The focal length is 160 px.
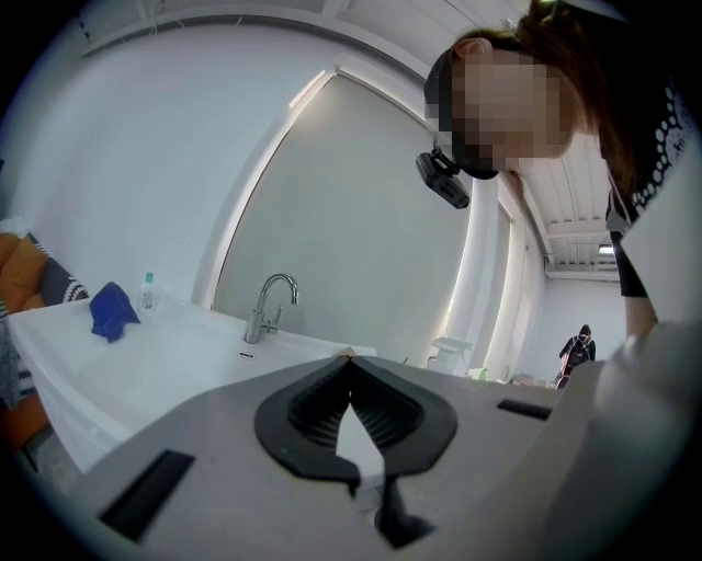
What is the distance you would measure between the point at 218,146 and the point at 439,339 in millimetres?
982

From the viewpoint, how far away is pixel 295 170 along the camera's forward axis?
0.719 metres

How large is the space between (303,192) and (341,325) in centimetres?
70.8

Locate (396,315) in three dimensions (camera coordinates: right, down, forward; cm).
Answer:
(29.4, 21.9, 99.9)

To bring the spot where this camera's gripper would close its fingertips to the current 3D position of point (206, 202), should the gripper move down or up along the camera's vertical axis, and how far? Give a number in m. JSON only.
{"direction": "up", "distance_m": 0.333}

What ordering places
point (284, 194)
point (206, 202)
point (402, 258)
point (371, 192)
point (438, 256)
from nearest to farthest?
point (206, 202) → point (284, 194) → point (371, 192) → point (402, 258) → point (438, 256)

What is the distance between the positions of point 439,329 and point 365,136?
4.761 ft

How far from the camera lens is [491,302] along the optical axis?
4.971 feet

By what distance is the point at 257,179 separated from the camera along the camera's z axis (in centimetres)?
65.3

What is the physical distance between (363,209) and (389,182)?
276mm

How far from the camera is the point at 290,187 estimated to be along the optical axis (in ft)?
2.356

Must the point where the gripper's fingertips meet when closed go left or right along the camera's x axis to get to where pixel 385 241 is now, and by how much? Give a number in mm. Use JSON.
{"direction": "right", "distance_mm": 200}

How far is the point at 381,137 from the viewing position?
34.30 inches

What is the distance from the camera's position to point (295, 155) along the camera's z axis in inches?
27.96

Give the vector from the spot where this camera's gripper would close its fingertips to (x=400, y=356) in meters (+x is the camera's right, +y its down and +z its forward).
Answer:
(0.343, 0.470, 0.936)

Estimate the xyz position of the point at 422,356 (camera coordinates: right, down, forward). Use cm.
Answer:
(55.9, 58.4, 113.8)

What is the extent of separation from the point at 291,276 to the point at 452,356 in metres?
0.469

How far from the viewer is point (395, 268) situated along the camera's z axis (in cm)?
96.7

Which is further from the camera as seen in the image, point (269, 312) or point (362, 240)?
point (362, 240)

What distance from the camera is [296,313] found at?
2.521 feet

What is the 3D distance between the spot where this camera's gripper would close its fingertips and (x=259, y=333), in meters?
0.516

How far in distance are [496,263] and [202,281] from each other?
2436 millimetres

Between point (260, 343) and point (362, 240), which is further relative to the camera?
point (362, 240)

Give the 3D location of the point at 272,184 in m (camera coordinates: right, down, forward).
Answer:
(-0.363, -0.454, 0.687)

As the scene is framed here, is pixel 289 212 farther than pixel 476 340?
No

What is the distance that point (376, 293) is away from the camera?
36.61 inches

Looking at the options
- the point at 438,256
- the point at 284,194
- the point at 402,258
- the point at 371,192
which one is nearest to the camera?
the point at 284,194
